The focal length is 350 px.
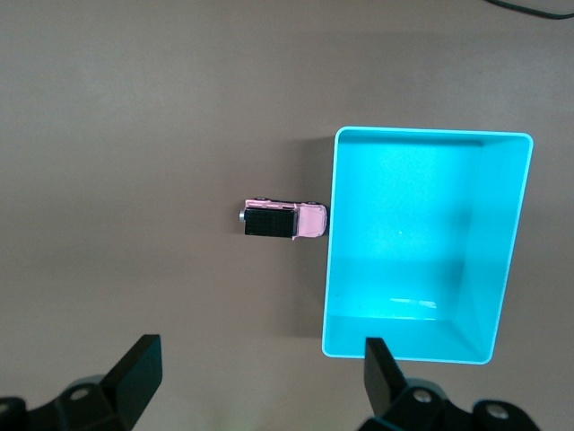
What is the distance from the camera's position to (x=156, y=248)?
54.2 cm

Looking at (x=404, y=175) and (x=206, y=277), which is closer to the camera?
(x=404, y=175)

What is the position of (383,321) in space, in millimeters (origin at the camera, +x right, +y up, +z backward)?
(149, -165, -549)

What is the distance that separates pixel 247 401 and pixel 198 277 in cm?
24.0

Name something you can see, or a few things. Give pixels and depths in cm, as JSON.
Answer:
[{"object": "bin", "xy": [502, 233], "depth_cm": 44.2}, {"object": "toy", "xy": [281, 219], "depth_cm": 49.8}]

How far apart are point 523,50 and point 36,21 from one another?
65.7 cm

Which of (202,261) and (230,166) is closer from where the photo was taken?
(230,166)

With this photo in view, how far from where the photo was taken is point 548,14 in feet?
1.444

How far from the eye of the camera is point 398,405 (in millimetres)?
101

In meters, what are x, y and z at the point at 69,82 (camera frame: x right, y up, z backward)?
(-0.313, 0.192, -0.489)

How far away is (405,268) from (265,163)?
266 mm

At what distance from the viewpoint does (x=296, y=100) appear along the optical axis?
481 millimetres

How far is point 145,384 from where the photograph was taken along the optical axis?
13.3 cm

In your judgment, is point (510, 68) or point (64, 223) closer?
point (510, 68)

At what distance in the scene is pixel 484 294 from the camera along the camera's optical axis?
0.476m

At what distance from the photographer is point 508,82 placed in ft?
1.520

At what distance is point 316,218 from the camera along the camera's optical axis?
50.3cm

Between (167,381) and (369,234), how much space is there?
0.427 m
